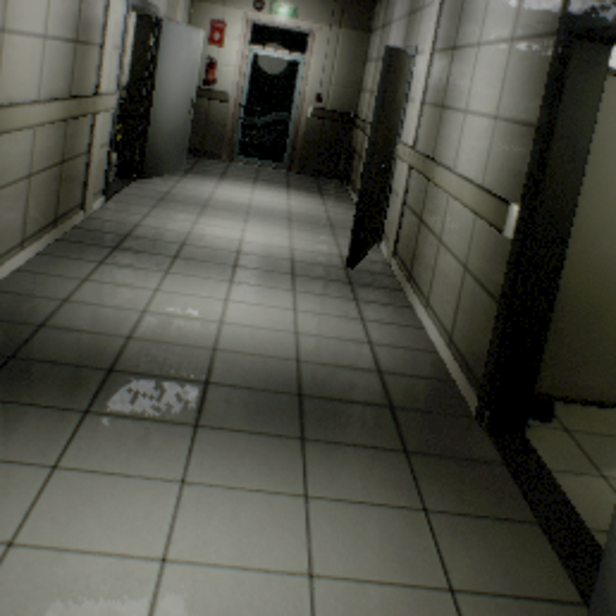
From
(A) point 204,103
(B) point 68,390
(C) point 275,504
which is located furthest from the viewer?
(A) point 204,103

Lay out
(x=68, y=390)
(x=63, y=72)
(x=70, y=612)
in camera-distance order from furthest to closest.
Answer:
1. (x=63, y=72)
2. (x=68, y=390)
3. (x=70, y=612)

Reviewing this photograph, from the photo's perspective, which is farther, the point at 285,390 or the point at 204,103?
the point at 204,103

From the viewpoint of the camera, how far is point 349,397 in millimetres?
4265

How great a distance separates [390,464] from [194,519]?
1.02m

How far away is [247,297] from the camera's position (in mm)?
5732

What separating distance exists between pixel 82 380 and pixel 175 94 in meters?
6.90

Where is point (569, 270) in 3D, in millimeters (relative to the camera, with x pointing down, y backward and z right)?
(-216, -3997, 1397)

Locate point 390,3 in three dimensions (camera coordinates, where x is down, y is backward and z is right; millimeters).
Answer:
(-4375, -10377, 1188)

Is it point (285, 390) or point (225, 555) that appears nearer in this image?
point (225, 555)

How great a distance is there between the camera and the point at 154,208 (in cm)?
826

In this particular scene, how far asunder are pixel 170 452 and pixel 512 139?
252 centimetres

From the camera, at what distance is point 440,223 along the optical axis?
18.8ft

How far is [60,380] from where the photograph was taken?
3904mm

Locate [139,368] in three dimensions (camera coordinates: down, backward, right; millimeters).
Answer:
(292, -4188, -882)

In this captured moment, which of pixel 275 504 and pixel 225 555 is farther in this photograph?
pixel 275 504

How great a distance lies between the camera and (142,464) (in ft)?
10.8

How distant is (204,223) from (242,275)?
189 centimetres

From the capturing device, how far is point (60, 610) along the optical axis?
2.44 meters

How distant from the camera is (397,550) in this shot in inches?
117

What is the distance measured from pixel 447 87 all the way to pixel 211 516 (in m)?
4.31

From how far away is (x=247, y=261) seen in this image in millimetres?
6746

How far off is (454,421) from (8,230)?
10.5ft
